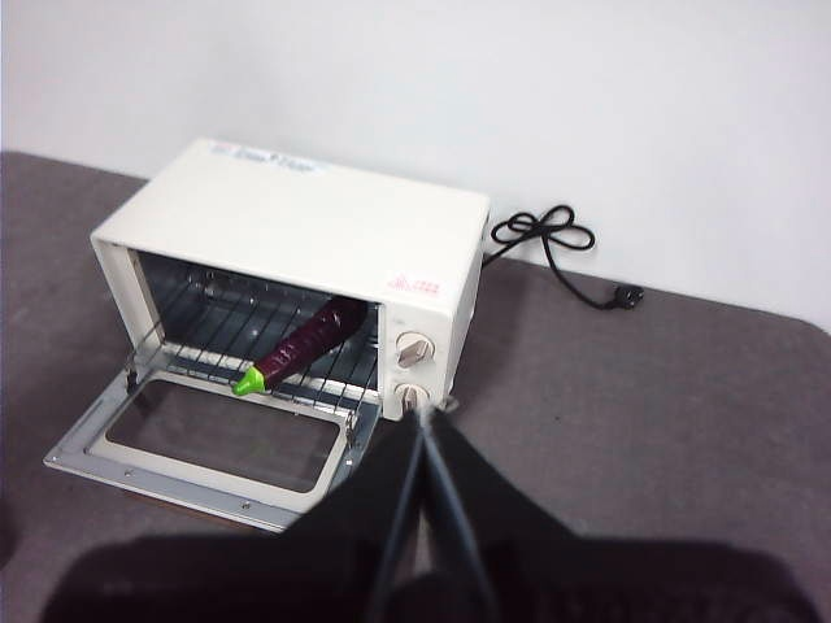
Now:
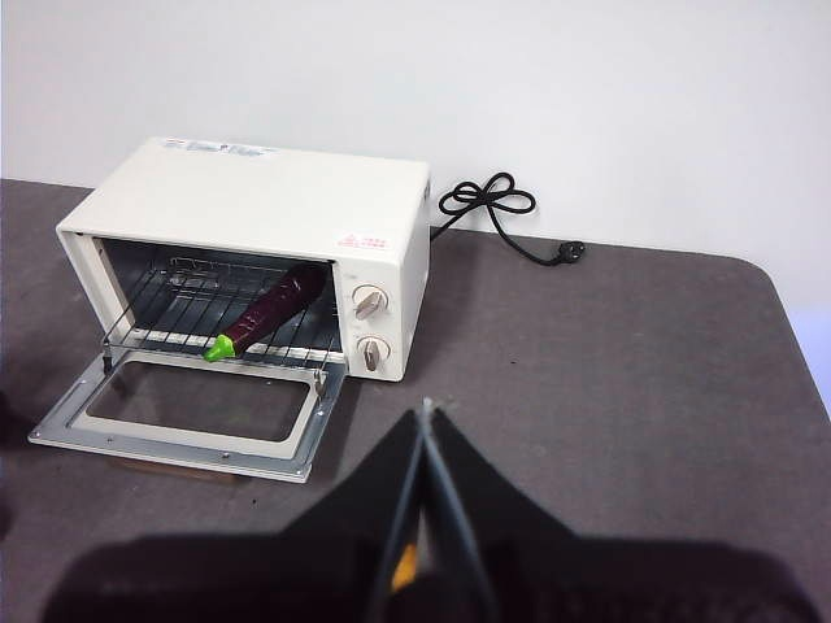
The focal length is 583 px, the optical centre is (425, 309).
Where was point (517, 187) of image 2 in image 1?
[576, 222]
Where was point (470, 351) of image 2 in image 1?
[512, 399]
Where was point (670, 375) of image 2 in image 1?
[728, 451]
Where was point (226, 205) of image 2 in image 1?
[272, 228]
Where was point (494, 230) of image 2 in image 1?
[545, 263]
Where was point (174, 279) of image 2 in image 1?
[209, 290]
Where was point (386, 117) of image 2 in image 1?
[445, 136]
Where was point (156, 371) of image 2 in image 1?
[181, 391]
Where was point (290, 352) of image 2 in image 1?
[324, 386]
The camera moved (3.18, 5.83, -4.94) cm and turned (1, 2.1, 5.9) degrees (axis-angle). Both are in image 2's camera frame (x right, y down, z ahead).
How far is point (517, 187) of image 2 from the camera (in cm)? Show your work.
Match in image 1: (576, 222)
Lens distortion: small
Corrected for the turn = (576, 222) rotated by (-1, -2.1, -5.9) degrees = (544, 219)
Disparity in y = 219 - 187 = 32 px
Pixels from centre = 219 - 309 = -90 px
Depth = (focal length * move down - pixels from centre * move ahead) / disparity = (583 * 5.83 - (-90) * (-4.94)) / 32 = (3398.89 - 444.6) / 32 = 2954.29 / 32 = 92.3 cm
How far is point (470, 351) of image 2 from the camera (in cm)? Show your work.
Match in image 1: (512, 399)
Lens distortion: small
Corrected for the turn = (512, 399) rotated by (-1, -2.1, -5.9) degrees = (500, 401)
Disparity in y = 401 - 351 = 50 px
Pixels from centre = 401 - 309 = 92 px
Depth = (focal length * move down - pixels from centre * move ahead) / disparity = (583 * 5.83 - 92 * (-4.94)) / 50 = (3398.89 - (-454.48)) / 50 = 3853.37 / 50 = 77.1 cm
